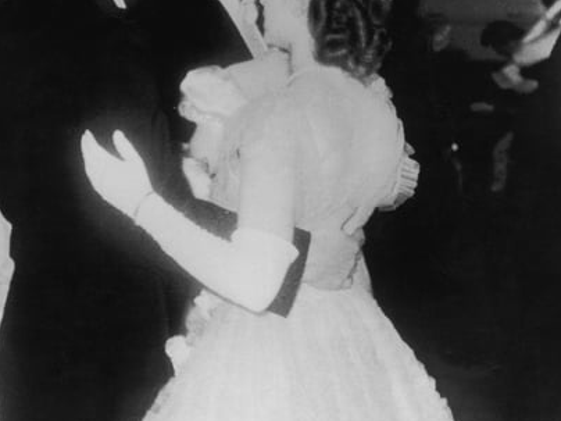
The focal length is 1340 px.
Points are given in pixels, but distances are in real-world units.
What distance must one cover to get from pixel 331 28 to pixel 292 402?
0.57 meters

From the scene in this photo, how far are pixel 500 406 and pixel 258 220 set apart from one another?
8.71 feet

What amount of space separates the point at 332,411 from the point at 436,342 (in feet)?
10.1

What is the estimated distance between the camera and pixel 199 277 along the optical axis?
1868 mm

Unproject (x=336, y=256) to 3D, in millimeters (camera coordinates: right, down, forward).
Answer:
(86, 70, 2045)

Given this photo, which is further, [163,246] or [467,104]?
[467,104]

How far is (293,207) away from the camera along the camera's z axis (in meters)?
1.88

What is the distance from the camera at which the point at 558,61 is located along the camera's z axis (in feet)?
11.2

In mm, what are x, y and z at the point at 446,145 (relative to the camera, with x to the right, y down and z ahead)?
(597, -235, 4826)

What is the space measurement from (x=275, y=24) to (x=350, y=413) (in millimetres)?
607

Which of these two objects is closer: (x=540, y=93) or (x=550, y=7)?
(x=540, y=93)

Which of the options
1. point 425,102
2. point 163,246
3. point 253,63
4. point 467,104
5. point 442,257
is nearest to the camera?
point 163,246

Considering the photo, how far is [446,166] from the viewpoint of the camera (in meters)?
4.98

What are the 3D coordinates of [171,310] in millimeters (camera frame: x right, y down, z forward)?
(-189, 173, 2327)

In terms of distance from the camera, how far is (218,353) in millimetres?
2074

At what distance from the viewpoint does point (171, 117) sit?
3.19 meters

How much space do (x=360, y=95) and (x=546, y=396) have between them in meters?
1.87

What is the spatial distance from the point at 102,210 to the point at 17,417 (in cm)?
39

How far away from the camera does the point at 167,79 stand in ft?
10.9

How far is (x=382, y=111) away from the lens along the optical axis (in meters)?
2.07

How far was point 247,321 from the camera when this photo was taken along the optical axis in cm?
207

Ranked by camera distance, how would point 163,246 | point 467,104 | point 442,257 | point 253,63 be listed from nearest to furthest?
point 163,246
point 253,63
point 442,257
point 467,104

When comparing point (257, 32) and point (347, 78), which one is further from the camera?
point (257, 32)
